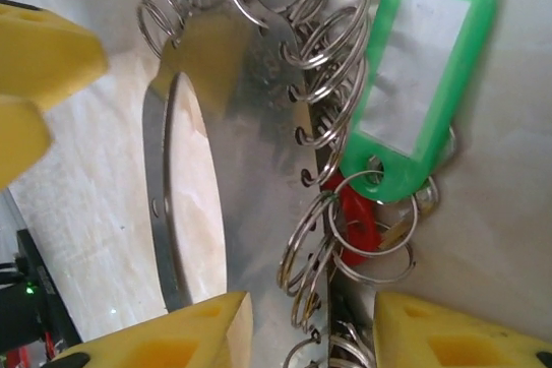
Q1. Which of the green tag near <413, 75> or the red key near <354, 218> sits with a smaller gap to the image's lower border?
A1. the red key

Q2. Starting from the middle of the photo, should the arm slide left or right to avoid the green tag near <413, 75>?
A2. left

